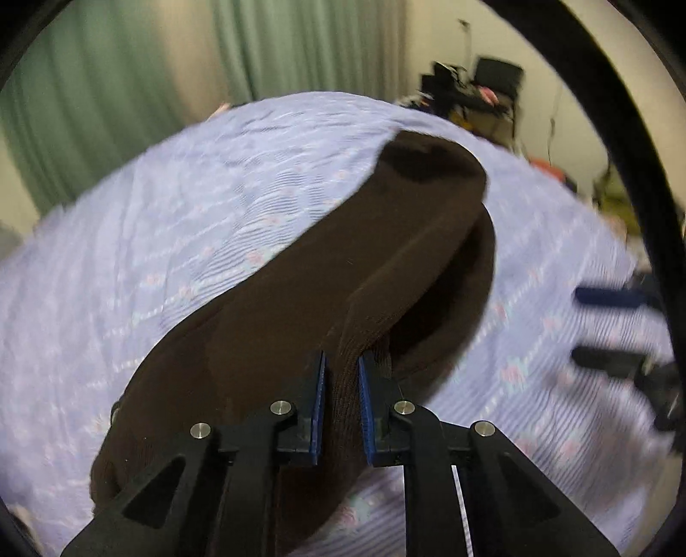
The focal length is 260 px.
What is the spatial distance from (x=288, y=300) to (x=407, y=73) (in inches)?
105.91

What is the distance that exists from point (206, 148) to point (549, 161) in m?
2.156

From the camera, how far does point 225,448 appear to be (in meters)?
0.058

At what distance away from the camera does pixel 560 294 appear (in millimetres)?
234

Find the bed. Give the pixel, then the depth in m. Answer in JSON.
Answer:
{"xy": [172, 240], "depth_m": 0.314}

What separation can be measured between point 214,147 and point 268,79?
1.352m

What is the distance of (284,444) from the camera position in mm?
64

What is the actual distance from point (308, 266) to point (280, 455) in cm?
19.2

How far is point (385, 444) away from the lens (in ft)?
0.209

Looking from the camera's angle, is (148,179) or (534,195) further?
(148,179)

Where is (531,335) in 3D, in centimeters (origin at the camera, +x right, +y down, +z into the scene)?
(18.9, 4.2, 20.7)

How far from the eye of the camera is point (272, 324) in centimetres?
20.8

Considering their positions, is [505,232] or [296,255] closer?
[296,255]

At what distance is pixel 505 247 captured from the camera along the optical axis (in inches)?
11.06

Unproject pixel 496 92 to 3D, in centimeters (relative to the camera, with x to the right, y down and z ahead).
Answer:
(120.1, -152.4, 131.2)

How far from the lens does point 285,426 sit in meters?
0.070

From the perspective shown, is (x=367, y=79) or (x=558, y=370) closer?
(x=558, y=370)

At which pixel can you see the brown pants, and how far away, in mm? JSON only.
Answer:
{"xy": [326, 274], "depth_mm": 234}

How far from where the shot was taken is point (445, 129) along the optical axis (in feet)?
1.875
